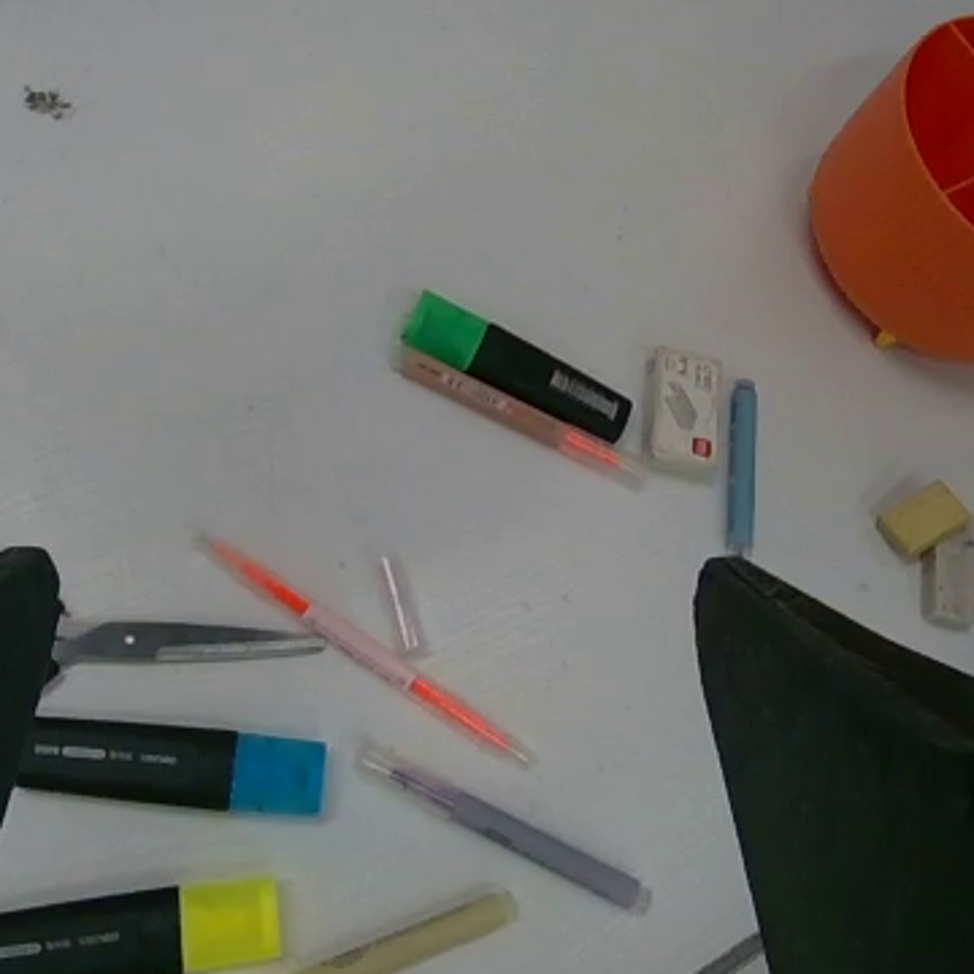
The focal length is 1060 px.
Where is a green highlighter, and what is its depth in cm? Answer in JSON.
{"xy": [515, 361], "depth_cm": 45.2}
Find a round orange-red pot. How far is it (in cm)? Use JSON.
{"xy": [880, 247], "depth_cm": 47.5}
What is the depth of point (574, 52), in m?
0.547
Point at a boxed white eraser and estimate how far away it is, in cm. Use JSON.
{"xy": [683, 404], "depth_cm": 46.1}
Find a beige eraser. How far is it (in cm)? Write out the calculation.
Position in the image: (926, 520)
Edges: (890, 542), (957, 496)
Size in pixels = √((957 − 890)² + (542 − 496)²) = 81 px
Actual size ≈ 3.6 cm
Distance from the camera = focal length × actual size ÷ size in pixels = 1060 × 3.6 ÷ 81 = 47.1 cm
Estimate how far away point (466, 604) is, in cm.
42.1
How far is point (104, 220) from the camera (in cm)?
45.0
